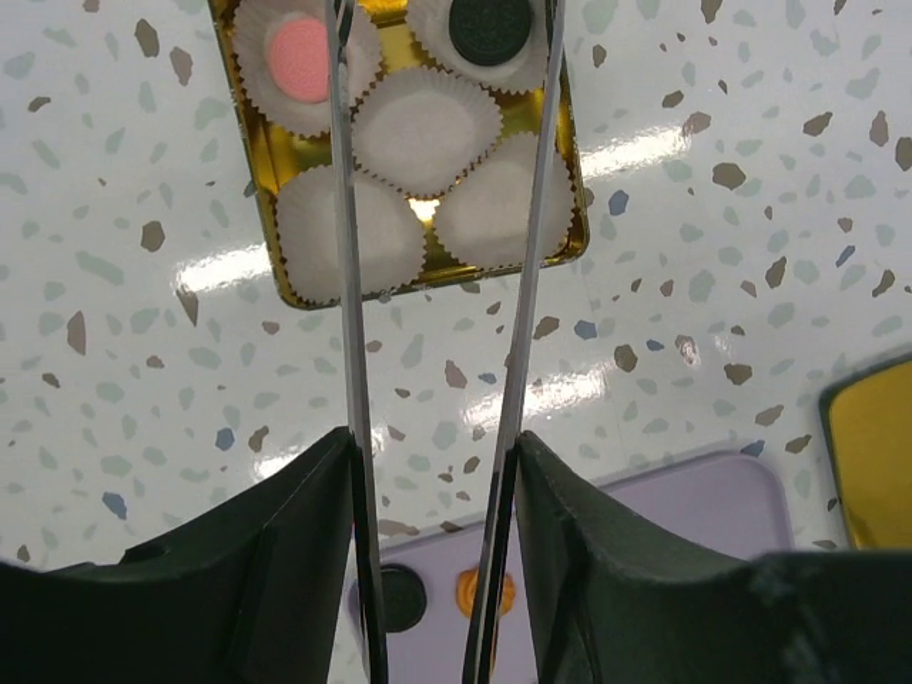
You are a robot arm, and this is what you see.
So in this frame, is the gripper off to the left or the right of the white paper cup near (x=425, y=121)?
right

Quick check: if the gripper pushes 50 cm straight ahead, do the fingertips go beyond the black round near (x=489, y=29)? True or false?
True

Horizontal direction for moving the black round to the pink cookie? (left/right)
left

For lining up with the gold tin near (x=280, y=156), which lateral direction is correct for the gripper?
left

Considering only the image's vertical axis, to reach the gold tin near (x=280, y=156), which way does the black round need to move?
down

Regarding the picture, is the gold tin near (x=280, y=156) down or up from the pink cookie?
down

